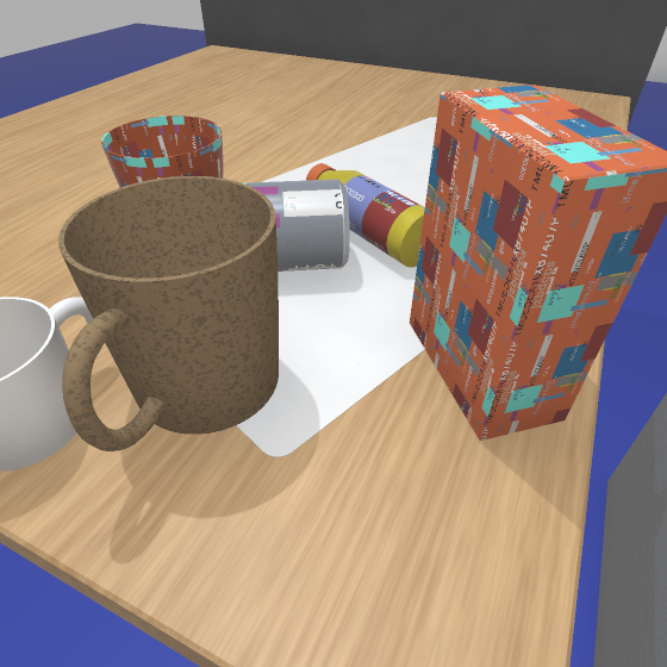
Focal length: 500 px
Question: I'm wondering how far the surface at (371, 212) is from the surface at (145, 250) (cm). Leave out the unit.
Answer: 17.8

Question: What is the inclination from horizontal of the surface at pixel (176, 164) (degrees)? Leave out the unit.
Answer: 86

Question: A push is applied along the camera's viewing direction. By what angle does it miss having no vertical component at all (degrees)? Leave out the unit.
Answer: 42

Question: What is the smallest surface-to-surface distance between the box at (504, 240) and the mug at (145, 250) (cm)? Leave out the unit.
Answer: 8.9

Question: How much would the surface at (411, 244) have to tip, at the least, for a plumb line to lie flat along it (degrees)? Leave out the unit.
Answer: 0

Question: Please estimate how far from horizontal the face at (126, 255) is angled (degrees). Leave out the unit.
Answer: 87

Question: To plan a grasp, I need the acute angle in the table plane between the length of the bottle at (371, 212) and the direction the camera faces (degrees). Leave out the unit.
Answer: 37

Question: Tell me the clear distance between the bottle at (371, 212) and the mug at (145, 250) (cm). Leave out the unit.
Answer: 12.2

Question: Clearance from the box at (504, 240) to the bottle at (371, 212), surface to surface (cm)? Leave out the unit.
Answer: 5.6

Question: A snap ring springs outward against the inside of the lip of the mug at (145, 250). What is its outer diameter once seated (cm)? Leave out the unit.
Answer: 9.3

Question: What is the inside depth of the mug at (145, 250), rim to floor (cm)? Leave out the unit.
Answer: 10.4

